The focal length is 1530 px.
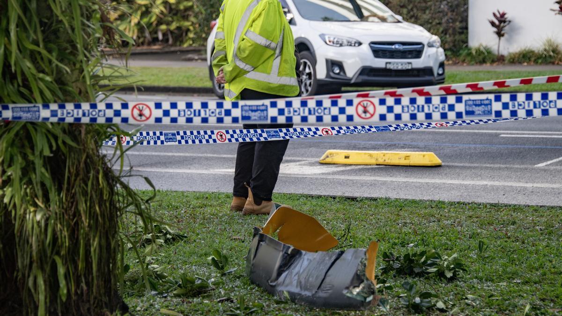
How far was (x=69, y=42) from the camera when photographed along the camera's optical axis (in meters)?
5.69

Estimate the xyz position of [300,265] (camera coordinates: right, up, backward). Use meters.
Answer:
(0.09, -0.49, -6.95)

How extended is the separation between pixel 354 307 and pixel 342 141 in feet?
41.4

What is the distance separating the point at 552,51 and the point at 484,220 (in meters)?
26.6

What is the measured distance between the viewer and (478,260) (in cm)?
830

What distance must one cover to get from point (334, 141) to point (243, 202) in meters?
7.86

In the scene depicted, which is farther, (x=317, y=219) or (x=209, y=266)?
(x=317, y=219)

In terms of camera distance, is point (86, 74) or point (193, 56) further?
point (193, 56)

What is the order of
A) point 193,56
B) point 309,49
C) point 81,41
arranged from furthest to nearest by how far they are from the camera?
point 193,56, point 309,49, point 81,41

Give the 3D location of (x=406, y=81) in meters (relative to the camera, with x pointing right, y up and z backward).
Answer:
(2.16, 1.32, -26.28)

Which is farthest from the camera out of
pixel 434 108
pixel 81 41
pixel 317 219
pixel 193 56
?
pixel 193 56

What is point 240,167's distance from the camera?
11.4 m

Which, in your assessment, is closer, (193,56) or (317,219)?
(317,219)

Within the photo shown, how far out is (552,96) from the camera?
707 centimetres

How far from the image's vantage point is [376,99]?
23.6 feet

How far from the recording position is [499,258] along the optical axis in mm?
8328

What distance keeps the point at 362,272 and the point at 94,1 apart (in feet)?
5.33

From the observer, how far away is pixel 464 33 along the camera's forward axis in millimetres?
39719

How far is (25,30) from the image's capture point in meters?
5.45

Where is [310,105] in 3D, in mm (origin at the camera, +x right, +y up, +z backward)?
(137, 245, -7137)

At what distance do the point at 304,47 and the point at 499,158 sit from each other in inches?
443

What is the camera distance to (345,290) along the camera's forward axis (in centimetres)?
645

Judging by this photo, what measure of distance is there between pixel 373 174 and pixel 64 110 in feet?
29.3
